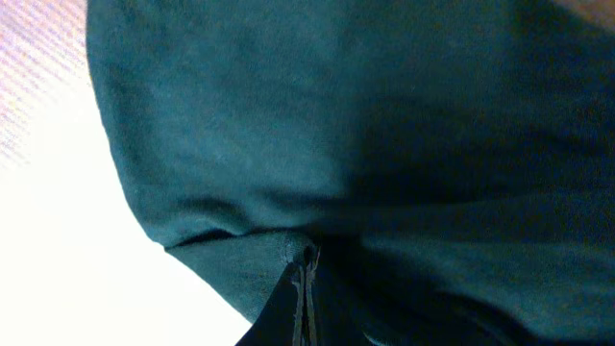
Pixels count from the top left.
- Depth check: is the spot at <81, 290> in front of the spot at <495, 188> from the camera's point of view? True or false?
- False
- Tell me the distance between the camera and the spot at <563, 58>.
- 9.7 cm
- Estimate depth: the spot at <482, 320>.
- 12.6 cm
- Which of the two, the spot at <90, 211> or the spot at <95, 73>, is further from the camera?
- The spot at <90, 211>
